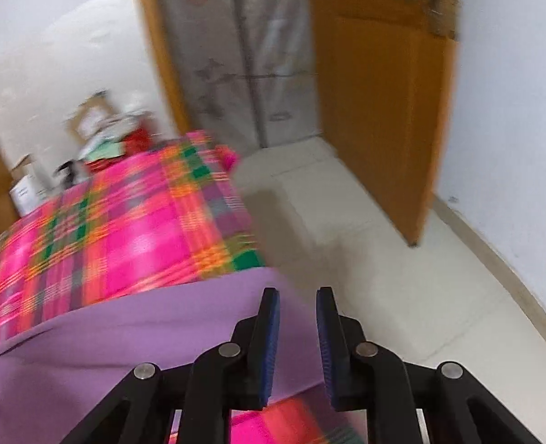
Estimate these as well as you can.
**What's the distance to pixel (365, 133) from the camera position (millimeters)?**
1165 millimeters

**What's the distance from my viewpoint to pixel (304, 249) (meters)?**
1.170 meters

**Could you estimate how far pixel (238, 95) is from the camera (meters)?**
1.502 meters

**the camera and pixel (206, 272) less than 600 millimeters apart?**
yep

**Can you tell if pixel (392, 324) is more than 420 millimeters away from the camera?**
yep

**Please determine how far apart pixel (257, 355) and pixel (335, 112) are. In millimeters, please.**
1531 millimeters

